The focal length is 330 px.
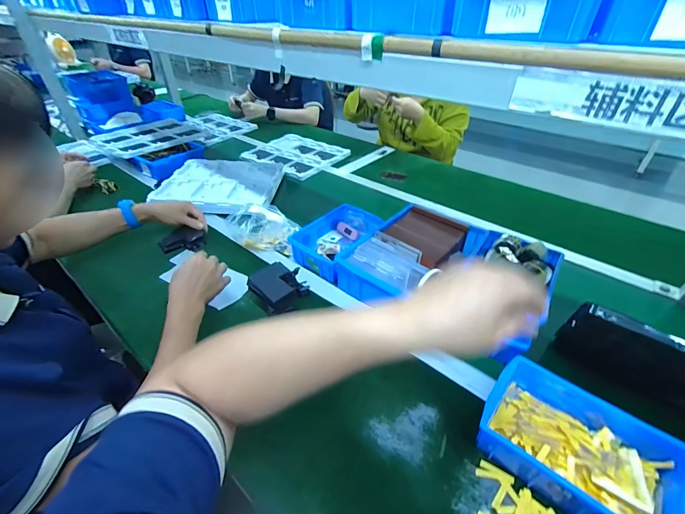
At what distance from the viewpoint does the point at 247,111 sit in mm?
1555

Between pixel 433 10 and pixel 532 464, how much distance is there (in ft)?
1.729

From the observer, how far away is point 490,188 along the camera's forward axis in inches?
47.62

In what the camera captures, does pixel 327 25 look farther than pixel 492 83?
Yes

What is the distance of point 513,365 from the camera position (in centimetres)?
45.4

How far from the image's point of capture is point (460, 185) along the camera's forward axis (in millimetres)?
1234

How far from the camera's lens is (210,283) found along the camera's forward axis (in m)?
0.531

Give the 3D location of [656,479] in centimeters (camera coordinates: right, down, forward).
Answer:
(37.3, 26.5, 38.7)

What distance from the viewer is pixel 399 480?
407 mm

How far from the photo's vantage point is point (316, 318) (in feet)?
0.875

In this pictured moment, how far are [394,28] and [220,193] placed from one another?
0.714m

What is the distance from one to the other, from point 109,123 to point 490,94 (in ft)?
5.221

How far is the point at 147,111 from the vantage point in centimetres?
164.1

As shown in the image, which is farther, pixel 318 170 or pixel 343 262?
pixel 318 170

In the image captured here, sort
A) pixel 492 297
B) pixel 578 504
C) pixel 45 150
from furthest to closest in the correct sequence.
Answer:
pixel 45 150 → pixel 578 504 → pixel 492 297

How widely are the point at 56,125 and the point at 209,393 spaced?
179.5cm

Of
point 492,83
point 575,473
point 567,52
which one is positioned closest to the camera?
point 567,52

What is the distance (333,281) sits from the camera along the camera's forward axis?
67.9 centimetres

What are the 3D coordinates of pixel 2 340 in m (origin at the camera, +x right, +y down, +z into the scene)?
(-0.366, 0.090, 0.349)

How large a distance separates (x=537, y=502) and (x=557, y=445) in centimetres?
7.1

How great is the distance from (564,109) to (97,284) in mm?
863

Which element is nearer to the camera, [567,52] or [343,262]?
[567,52]

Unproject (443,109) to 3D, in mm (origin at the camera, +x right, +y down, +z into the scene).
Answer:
(412, -601, 1326)
